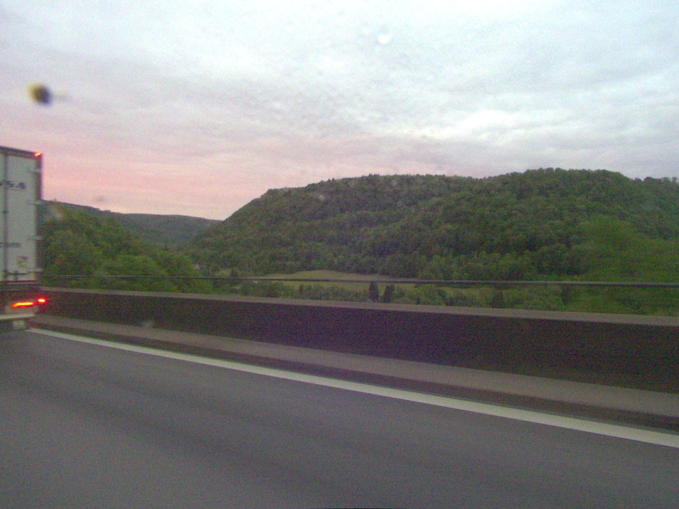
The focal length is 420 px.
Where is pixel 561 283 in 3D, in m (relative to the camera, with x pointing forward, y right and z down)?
(4.92, 2.68, 0.34)

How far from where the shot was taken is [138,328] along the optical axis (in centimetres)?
944

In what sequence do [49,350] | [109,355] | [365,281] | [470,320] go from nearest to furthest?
[470,320], [365,281], [109,355], [49,350]

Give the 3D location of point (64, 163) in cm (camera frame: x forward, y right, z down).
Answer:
(931, -593, -188)

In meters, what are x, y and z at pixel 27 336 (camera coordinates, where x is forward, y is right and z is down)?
(9.38, -6.81, 1.73)

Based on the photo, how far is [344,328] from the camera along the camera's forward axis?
6446 mm

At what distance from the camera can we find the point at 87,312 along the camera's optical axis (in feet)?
36.5

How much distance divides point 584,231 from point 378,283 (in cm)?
3102

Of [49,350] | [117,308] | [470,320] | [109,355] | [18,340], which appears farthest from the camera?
[117,308]

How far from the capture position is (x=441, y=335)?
556 cm

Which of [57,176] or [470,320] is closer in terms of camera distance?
[470,320]

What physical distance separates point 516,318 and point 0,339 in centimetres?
991

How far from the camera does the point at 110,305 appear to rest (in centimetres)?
1050

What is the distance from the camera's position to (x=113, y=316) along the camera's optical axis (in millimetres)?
10371

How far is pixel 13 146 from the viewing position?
8.50 metres

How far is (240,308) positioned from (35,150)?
5.41 m

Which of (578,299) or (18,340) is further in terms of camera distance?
(578,299)

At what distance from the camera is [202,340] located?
787 cm

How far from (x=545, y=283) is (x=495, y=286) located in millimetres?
594

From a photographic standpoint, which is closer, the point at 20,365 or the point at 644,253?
the point at 20,365

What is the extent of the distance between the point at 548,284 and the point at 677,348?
138 cm

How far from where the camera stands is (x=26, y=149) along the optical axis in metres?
8.69

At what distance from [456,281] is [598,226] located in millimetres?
29711
